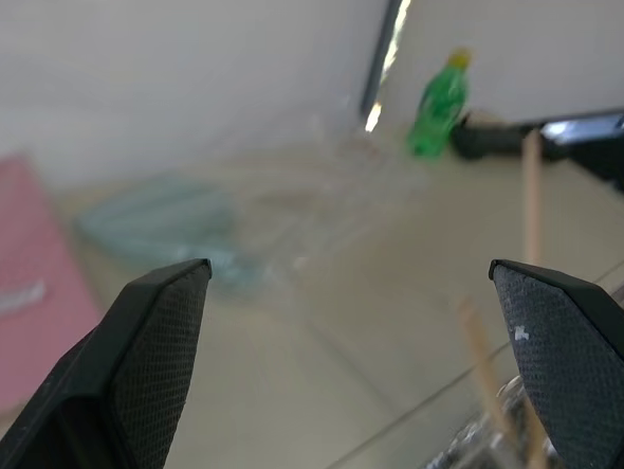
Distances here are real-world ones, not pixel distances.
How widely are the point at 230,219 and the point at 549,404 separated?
1.259 ft

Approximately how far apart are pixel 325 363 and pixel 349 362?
0.022 m

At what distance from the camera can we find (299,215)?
46.6 cm

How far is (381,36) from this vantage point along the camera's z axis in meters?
0.865

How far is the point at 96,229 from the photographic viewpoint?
1.406ft

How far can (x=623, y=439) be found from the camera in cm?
6.0

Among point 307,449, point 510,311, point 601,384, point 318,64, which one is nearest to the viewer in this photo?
point 601,384

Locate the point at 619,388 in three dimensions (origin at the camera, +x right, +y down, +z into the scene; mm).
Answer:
(45, 23, 60)

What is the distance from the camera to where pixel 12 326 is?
1.072 feet

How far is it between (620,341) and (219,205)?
416mm

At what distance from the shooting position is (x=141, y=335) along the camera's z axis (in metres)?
0.066

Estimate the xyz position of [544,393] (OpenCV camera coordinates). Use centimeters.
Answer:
(4.6, 3.1, 8.1)

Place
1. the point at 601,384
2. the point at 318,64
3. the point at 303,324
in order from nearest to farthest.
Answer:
1. the point at 601,384
2. the point at 303,324
3. the point at 318,64

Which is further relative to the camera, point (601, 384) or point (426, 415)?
point (426, 415)

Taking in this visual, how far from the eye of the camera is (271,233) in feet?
1.431

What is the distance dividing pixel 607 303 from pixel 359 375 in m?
0.309

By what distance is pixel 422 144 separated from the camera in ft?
2.098

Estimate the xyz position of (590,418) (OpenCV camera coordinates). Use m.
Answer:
(0.045, 0.030, 0.066)

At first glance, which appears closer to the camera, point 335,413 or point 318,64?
point 335,413

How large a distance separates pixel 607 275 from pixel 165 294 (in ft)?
1.941

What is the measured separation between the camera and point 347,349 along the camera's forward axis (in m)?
0.377

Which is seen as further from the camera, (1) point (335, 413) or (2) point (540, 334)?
(1) point (335, 413)

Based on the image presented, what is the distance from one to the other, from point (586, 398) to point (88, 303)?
0.373 meters
